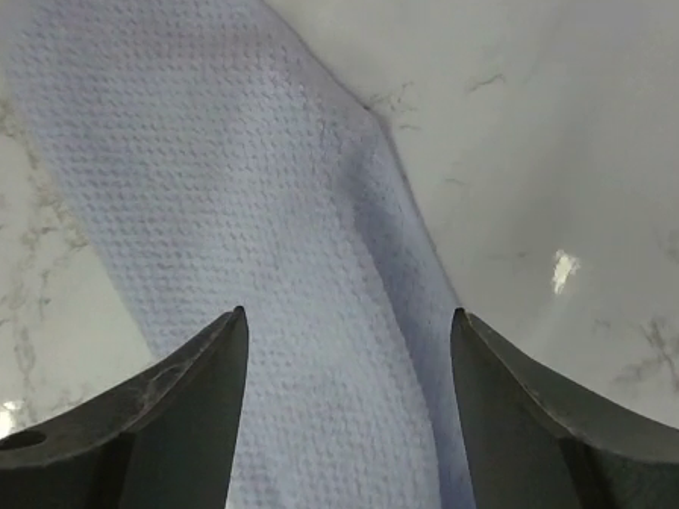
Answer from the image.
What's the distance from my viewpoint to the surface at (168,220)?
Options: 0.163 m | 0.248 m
0.248 m
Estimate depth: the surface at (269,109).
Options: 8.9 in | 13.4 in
8.9 in
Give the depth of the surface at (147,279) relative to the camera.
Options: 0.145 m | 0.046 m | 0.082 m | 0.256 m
0.256 m
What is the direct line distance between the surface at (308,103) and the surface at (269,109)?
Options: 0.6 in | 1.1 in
0.6 in
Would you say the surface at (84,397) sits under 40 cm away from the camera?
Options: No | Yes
Yes
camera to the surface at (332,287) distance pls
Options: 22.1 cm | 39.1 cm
22.1 cm
